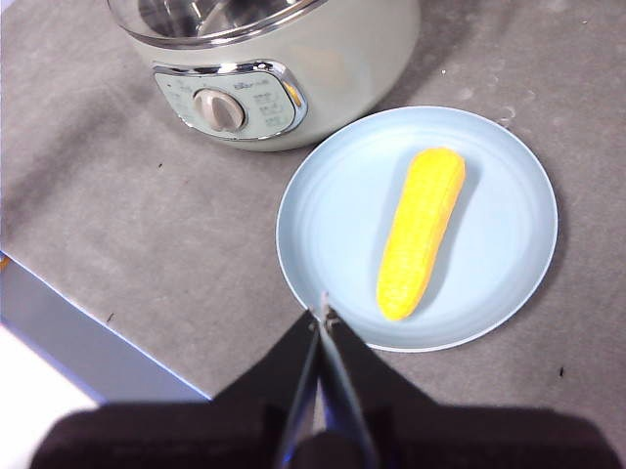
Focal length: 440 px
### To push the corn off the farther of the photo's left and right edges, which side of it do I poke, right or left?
right

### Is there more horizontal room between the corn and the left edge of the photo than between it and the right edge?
yes

